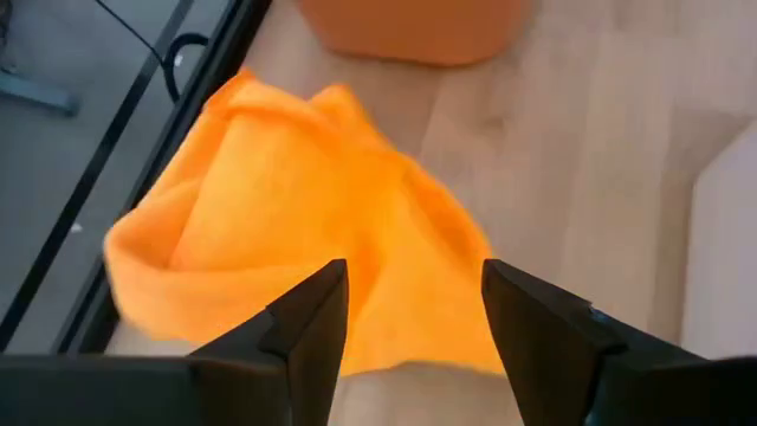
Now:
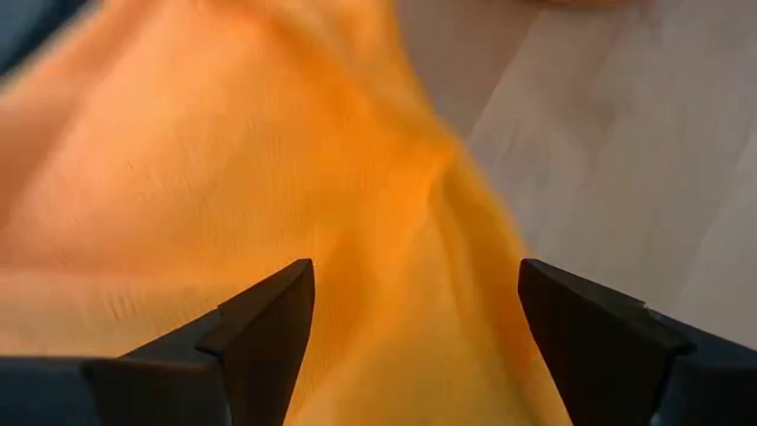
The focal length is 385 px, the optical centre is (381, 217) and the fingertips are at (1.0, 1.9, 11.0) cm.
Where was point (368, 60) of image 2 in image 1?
[350, 131]
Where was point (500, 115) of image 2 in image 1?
[435, 141]
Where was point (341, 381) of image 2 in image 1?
[368, 315]
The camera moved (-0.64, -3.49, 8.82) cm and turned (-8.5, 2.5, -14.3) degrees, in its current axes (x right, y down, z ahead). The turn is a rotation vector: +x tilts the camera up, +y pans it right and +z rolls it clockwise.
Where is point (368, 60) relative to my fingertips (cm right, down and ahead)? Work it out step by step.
Match in image 1: (350, 131)
Lens distortion: small
With the camera's turn undone = (350, 131) rotated by (8.5, -2.5, 14.3) degrees = (362, 61)
Disparity in x = 362 − 368 = -6 px, too small to triangulate
Estimated depth ≈ 15.2 cm
Right of the camera = (x − centre x) × depth ÷ focal length = (368 − 381) × 15.2 ÷ 385 = -0.5 cm
Down from the camera = (y − centre y) × depth ÷ focal length = (60 − 217) × 15.2 ÷ 385 = -6.2 cm
Offset = (right, down, depth) − fingertips = (-0.5, -6.2, 15.2) − (1.0, 1.9, 11.0) = (-1.5, -8.1, 4.2) cm
Between the fingers? no
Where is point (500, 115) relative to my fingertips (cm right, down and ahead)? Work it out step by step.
Match in image 1: (435, 141)
Lens distortion: small
With the camera's turn undone = (435, 141) rotated by (8.5, -2.5, 14.3) degrees = (445, 95)
Disparity in x = 445 − 500 = -55 px
Pixels from centre = 445 − 381 = 64 px
Depth = (focal length × move right − pixels from centre × move ahead) ÷ disparity = (385 × (-0.64) − 64 × 8.82) ÷ (-55) = (-246.4 − 564.48) ÷ (-55) = -810.88 ÷ (-55) = 14.7 cm
Right of the camera = (x − centre x) × depth ÷ focal length = (500 − 381) × 14.7 ÷ 385 = 4.5 cm
Down from the camera = (y − centre y) × depth ÷ focal length = (115 − 217) × 14.7 ÷ 385 = -3.9 cm
Offset = (right, down, depth) − fingertips = (4.5, -3.9, 14.7) − (1.0, 1.9, 11.0) = (3.5, -5.8, 3.7) cm
Between the fingers? no
